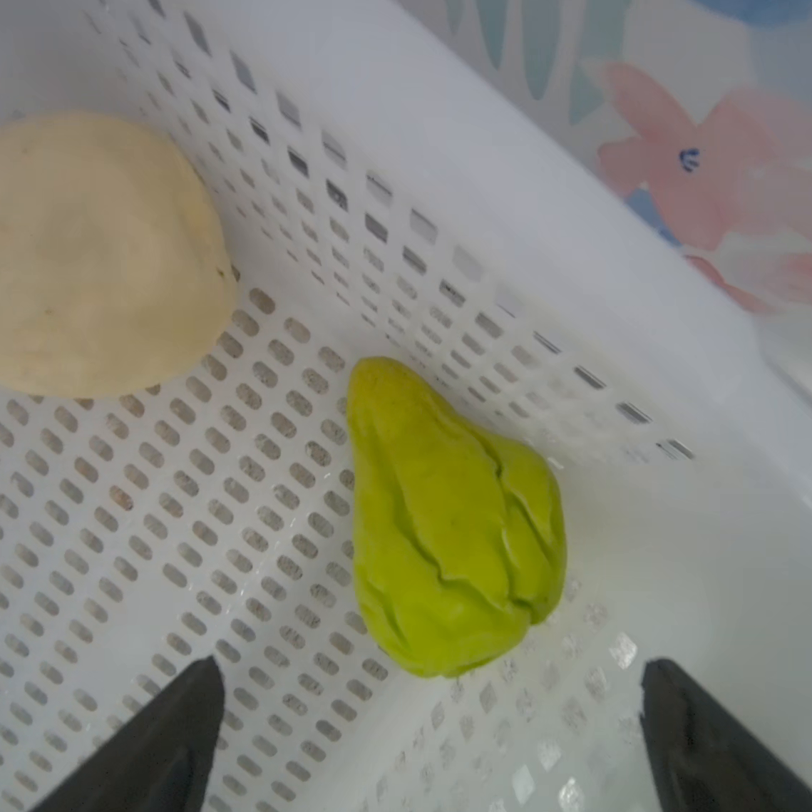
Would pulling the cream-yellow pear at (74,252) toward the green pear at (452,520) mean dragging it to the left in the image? no
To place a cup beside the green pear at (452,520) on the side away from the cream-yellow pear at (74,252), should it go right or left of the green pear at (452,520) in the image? right
